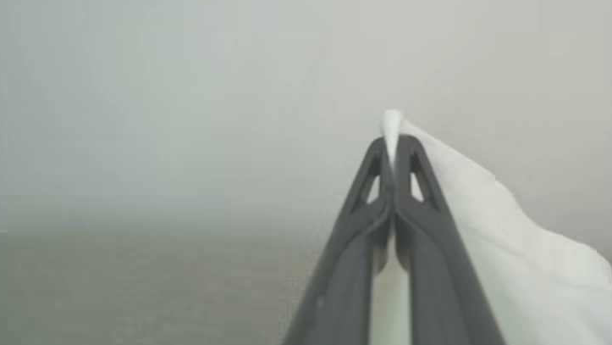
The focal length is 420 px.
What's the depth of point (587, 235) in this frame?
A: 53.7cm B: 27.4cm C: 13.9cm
A
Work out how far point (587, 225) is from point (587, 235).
1.7cm
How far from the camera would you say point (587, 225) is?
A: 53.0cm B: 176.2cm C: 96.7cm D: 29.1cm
A
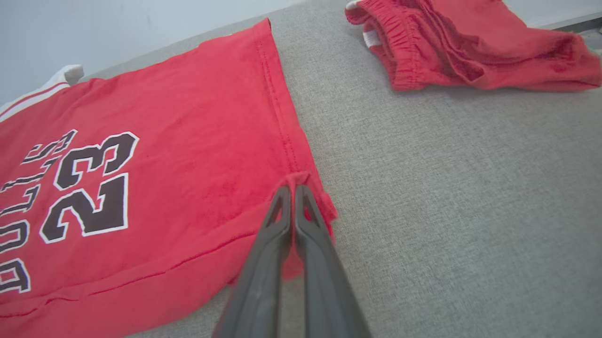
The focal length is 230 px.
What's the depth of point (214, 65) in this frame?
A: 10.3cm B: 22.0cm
B
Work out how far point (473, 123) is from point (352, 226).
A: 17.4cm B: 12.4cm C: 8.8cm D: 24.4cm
B
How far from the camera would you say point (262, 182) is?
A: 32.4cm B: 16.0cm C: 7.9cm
B
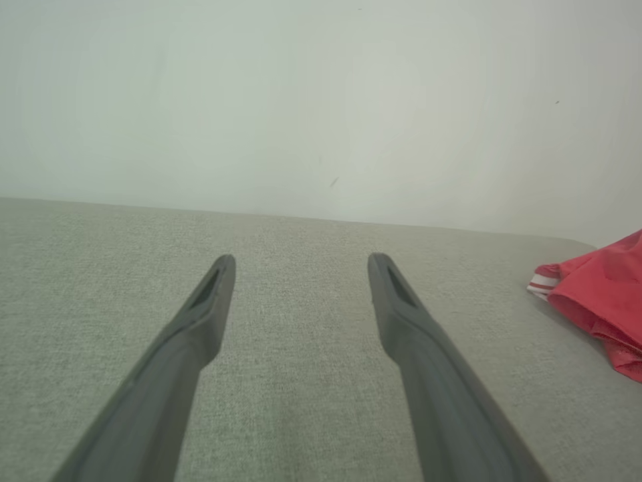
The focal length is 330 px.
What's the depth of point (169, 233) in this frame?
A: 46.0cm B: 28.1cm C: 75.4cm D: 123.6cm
B
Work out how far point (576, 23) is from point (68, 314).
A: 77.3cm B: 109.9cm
A
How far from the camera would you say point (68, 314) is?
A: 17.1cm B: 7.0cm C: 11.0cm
A
